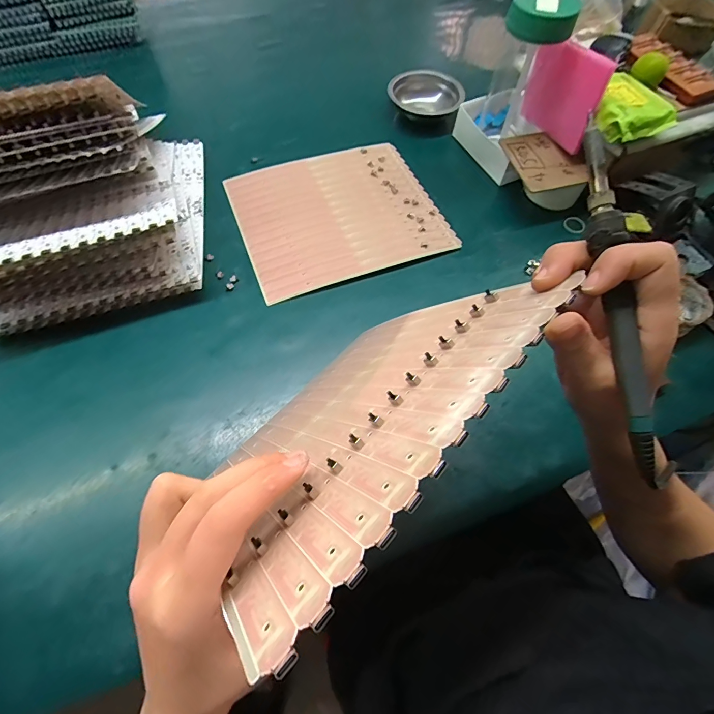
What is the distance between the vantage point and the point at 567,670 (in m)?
0.251

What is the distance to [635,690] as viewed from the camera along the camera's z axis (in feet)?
0.696

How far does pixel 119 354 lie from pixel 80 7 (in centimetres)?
81.2

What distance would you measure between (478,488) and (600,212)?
0.281 meters

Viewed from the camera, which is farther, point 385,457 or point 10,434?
point 10,434

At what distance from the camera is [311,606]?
0.137 metres

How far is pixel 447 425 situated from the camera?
6.86 inches

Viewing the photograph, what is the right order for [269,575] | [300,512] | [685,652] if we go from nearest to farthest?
[269,575] → [300,512] → [685,652]

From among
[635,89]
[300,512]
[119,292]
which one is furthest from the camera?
[635,89]

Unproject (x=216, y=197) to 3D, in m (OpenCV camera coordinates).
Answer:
(-0.213, -0.243, 0.582)

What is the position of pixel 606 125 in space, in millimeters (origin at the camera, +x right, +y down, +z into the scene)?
(331, -306, 509)

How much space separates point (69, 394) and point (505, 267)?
56.5 centimetres

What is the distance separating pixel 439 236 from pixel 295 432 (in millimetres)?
388

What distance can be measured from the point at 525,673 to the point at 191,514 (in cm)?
26.5

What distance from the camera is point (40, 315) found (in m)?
0.443

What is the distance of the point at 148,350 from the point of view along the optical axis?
451 millimetres

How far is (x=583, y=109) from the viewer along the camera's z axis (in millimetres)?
553

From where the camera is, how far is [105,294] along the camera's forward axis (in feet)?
1.529

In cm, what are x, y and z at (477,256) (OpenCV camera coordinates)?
(17.2, -14.4, 54.7)

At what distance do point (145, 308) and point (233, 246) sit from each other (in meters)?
0.143

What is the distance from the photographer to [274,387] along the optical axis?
0.432 metres

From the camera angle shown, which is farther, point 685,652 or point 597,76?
point 597,76

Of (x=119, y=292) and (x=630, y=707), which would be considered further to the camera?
(x=119, y=292)
